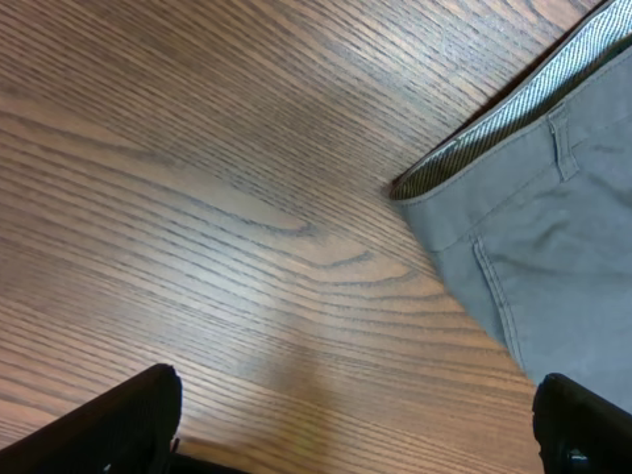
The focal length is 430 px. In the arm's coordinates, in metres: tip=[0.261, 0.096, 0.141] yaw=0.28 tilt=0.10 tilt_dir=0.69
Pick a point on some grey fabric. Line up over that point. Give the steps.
Grey fabric: pixel (598, 235)
Where the gripper would land: (333, 187)
Offset right in the picture ≈ 0.162 m
Offset up in the picture ≈ -0.033 m
Picture right, in the arm's axes = (cos(yaw), sin(yaw)) = (cos(0.28), sin(0.28)) = (0.961, 0.276)
Picture up, in the arm's axes = (-sin(yaw), cos(yaw)) = (-0.276, 0.961)
Move = offset right × picture right + offset up × picture up = 0.162 × (0.961, 0.276) + (-0.033) × (-0.276, 0.961) = (0.165, 0.013) m
Goal = tip + move = (0.261, 0.096) + (0.165, 0.013) = (0.426, 0.109) m
Distance to move = √(0.165² + 0.013²) = 0.166 m
Lined up already (within 0.02 m)? 0.166 ≥ 0.02, so no
